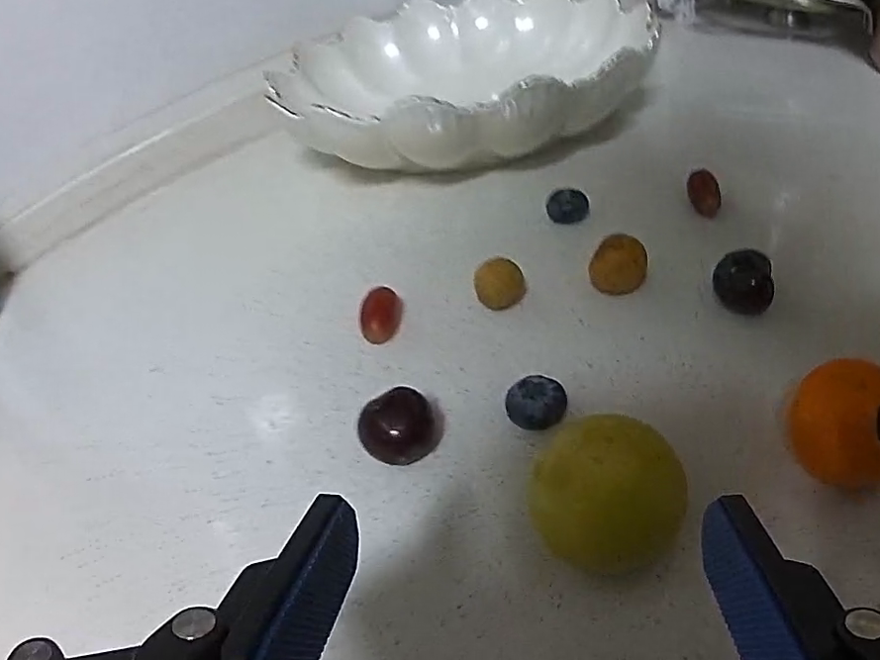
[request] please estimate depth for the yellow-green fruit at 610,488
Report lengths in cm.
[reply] The yellow-green fruit at 610,488 sits about 16.2 centimetres away.
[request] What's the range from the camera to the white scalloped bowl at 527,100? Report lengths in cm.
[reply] It's roughly 30.4 centimetres from the lens.
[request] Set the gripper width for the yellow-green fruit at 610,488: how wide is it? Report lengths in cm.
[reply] roughly 4.7 centimetres
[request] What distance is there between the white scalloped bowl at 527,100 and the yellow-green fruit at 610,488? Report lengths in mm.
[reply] It's about 221 millimetres.
